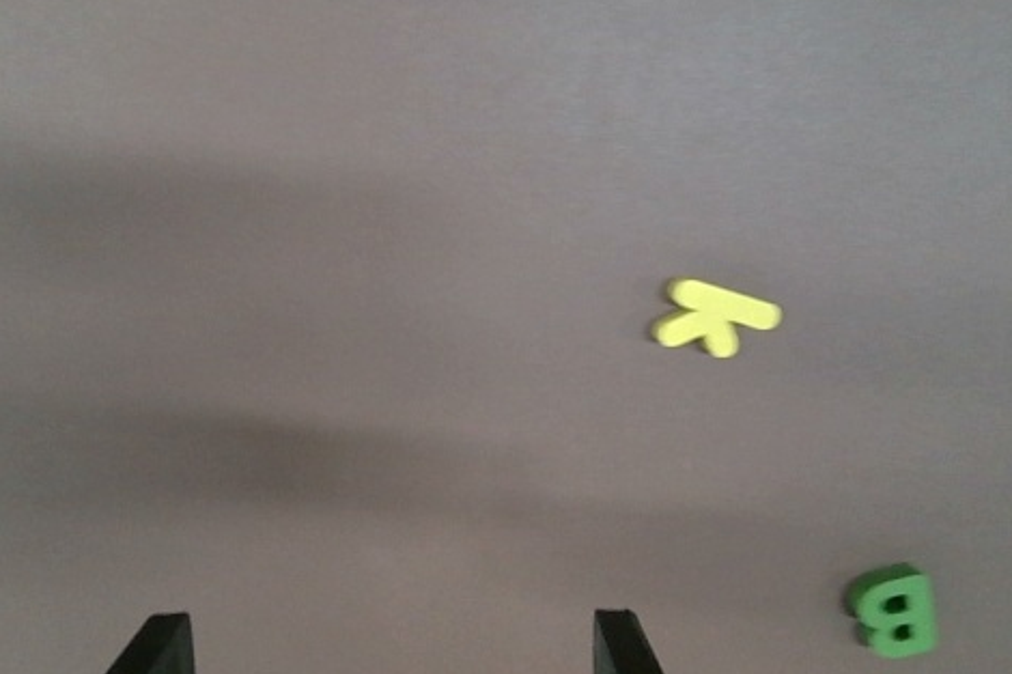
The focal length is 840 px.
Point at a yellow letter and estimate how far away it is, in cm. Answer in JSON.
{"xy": [718, 319], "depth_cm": 25.7}
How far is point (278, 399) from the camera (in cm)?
26.4
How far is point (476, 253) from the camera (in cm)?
25.6
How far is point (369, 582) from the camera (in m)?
0.280
